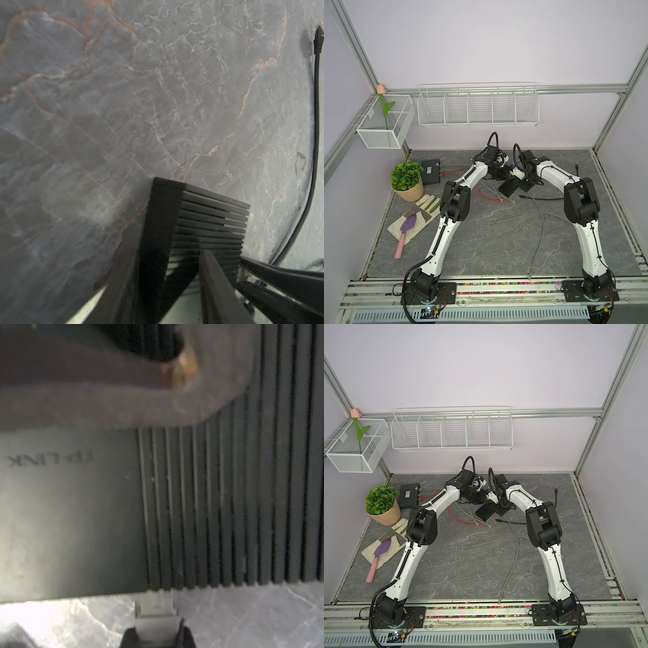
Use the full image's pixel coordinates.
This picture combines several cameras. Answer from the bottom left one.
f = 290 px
**Question:** camera to pixel 264,518 distance pls
Answer in millimetres. A rough figure will do. Return JSON.
**Answer:** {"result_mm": 69}

**Question:** Please tell me the depth of pixel 136,644 as seen from the camera. Answer in millimetres. A rough figure will do. Return JSON.
**Answer:** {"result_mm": 84}

**Question:** Estimate, in the real 3D scene, the distance from pixel 264,518 to pixel 245,578. Answer in millimetres. A rough figure will do. Return JSON.
**Answer:** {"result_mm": 16}

